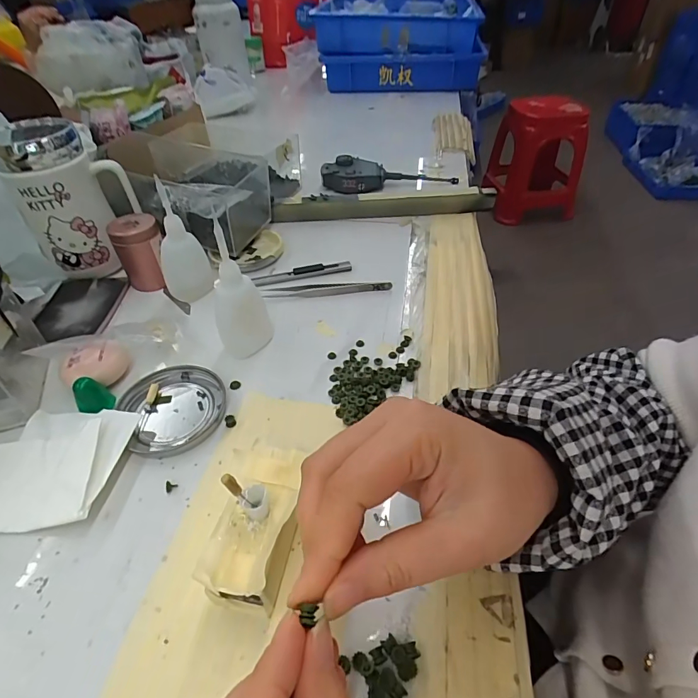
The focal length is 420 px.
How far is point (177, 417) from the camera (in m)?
0.311
